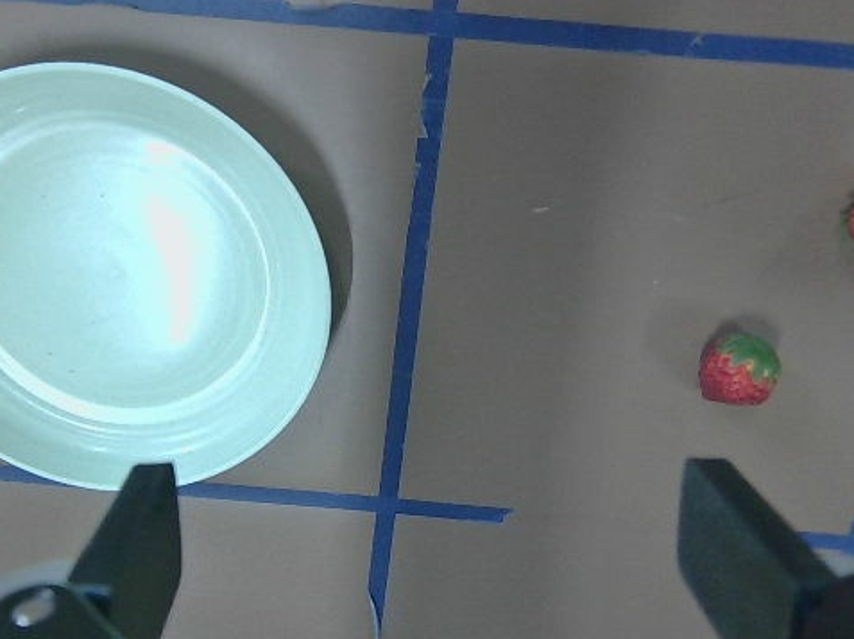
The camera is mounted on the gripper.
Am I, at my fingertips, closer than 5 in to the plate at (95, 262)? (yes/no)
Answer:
No.
